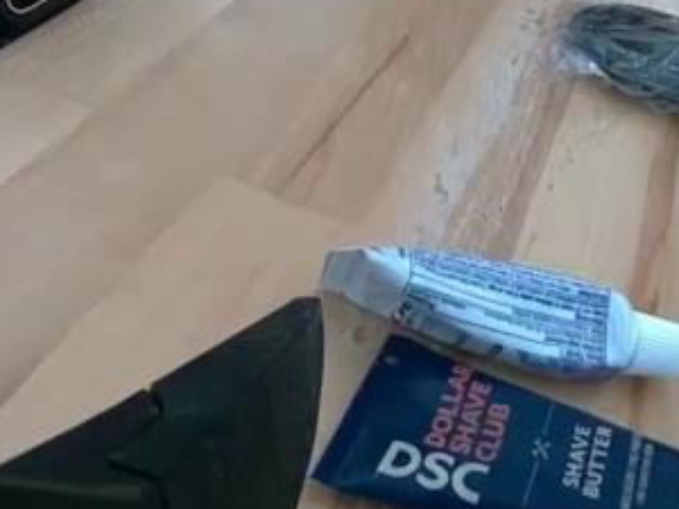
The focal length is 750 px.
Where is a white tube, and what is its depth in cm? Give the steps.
Location: (523, 313)
Edges: (497, 358), (519, 265)
Size in pixels = sqrt((519 - 497)**2 + (358 - 265)**2) = 96 px
True size ~ 2.4 cm
Distance from the camera = focal length * true size / size in pixels = 750 * 2.4 / 96 = 18.8 cm
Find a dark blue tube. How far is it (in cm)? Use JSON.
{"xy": [458, 446], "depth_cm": 15.9}
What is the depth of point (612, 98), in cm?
29.7
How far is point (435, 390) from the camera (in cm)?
17.1
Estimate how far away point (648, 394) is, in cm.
19.7
